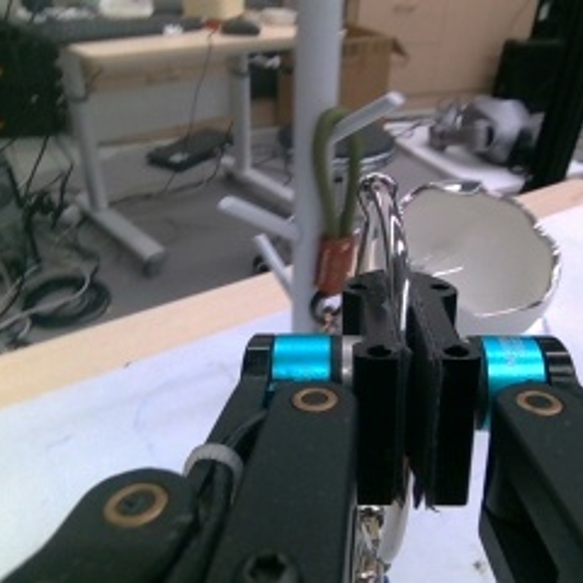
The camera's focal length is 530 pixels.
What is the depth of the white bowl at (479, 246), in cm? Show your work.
True span ≈ 12.5 cm
Edges: (432, 185), (533, 322)
Apparent span = √((533 − 432)² + (322 − 185)²) = 170 px
Depth = focal length × true span / apparent span = 530 × 12.5 / 170 = 39.0 cm
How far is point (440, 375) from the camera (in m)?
0.080
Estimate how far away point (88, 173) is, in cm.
169.6
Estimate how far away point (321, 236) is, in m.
0.278
